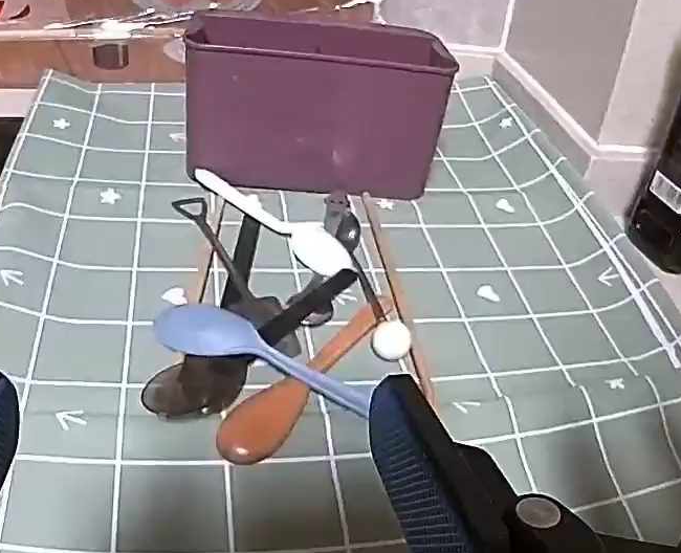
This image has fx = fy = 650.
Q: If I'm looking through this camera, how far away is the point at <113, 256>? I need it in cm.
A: Approximately 37.9 cm
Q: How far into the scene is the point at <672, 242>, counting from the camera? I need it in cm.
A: Approximately 45.1 cm
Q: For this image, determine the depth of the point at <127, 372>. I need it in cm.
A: Approximately 31.5 cm
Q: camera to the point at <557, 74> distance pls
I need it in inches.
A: Approximately 21.1 in
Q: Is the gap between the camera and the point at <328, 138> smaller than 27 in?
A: Yep
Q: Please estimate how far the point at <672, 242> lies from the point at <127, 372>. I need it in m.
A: Approximately 0.397 m
